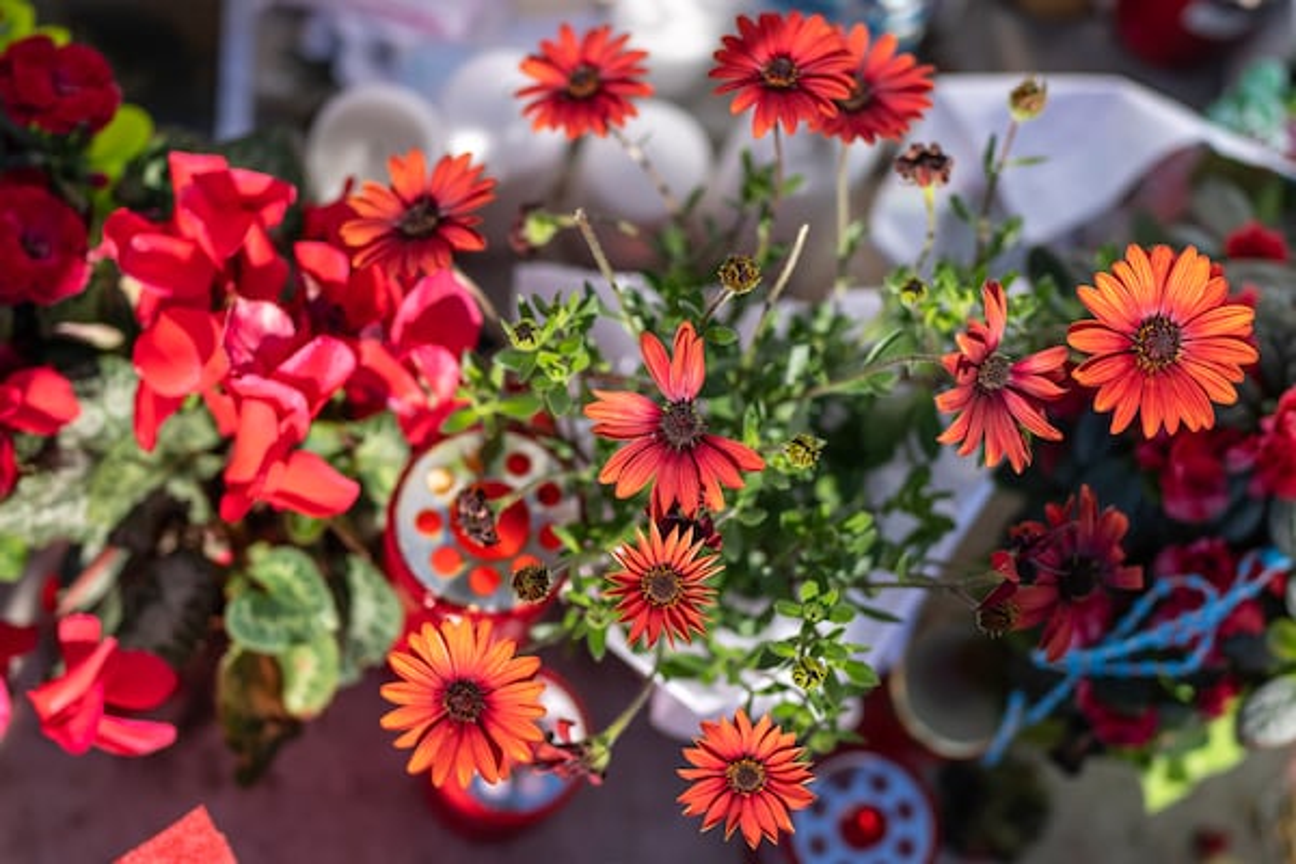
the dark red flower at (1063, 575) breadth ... 2 inches
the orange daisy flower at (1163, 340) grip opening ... 2 inches
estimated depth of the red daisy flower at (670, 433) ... 22 inches
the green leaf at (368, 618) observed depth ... 29 inches
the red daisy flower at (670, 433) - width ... 2 inches
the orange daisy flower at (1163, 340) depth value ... 23 inches
